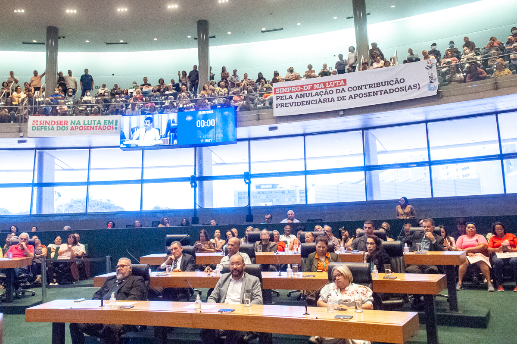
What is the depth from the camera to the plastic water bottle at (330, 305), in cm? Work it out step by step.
Opposite edges: (329, 296), (330, 312)
True span across the line of sight ~ 15.2 cm
Span in pixels = sqrt((330 - 329)**2 + (312 - 296)**2) = 16 px
Focal length ~ 410 px
Distance from the camera = focal length * true span / span in pixels = 410 * 15.2 / 16 = 389.5 cm
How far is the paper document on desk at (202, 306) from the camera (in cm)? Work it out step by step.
Opposite edges: (185, 306), (215, 306)
True span across the line of sight ~ 31.4 cm
Span in pixels = 215 - 185 = 30 px
Distance from the camera = focal length * true span / span in pixels = 410 * 31.4 / 30 = 429.1 cm
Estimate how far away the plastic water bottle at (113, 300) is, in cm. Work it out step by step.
Opposite edges: (112, 292), (112, 307)
True span across the line of sight ~ 16.6 cm
Span in pixels = 307 - 292 = 15 px
Distance from the camera = focal length * true span / span in pixels = 410 * 16.6 / 15 = 453.7 cm
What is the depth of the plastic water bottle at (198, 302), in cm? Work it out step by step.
Opposite edges: (198, 294), (198, 312)
True span across the line of sight ~ 17.9 cm
Span in pixels = 312 - 294 = 18 px
Distance from the camera = focal length * true span / span in pixels = 410 * 17.9 / 18 = 407.7 cm
